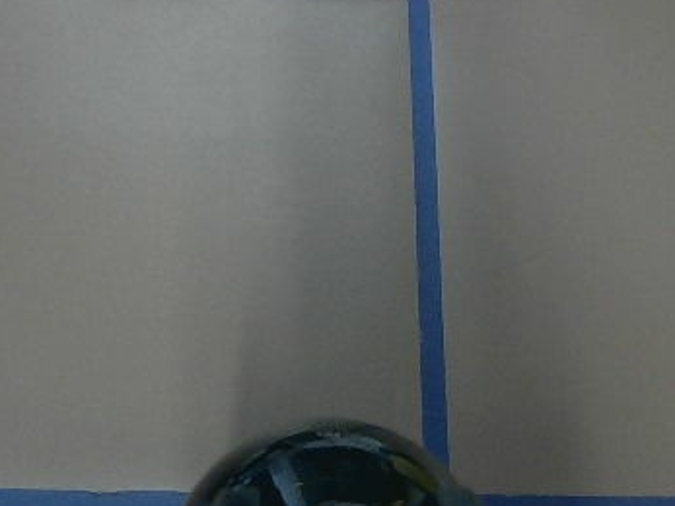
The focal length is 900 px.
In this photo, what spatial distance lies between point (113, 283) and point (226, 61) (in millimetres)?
111

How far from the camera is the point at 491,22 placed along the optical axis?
0.413m

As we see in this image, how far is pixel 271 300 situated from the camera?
1.199 feet

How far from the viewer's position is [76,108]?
0.379 meters

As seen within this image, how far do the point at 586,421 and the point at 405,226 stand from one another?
105 mm

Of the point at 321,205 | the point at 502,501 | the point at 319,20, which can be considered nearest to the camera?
the point at 502,501

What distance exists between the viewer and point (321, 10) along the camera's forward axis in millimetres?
405

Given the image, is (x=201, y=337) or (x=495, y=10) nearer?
(x=201, y=337)

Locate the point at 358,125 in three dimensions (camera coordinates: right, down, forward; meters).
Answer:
(0.009, -0.056, 0.392)

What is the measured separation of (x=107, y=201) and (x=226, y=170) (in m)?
0.051

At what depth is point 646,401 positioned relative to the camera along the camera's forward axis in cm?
37.2

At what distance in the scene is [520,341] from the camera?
1.223 ft

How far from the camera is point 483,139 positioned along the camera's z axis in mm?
396

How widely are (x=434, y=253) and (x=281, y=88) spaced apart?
98 millimetres

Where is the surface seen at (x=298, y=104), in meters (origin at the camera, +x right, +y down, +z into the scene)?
(-0.017, -0.065, 0.391)

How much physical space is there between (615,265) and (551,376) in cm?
5.7

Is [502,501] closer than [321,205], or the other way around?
[502,501]

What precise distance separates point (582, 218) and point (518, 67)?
7.5cm

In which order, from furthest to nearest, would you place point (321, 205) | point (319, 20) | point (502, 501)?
1. point (319, 20)
2. point (321, 205)
3. point (502, 501)

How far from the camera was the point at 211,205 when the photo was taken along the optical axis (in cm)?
37.4

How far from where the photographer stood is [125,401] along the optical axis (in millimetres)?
347

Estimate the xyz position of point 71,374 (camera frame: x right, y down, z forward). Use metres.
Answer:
(-0.104, 0.047, 0.347)

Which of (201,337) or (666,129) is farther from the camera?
(666,129)
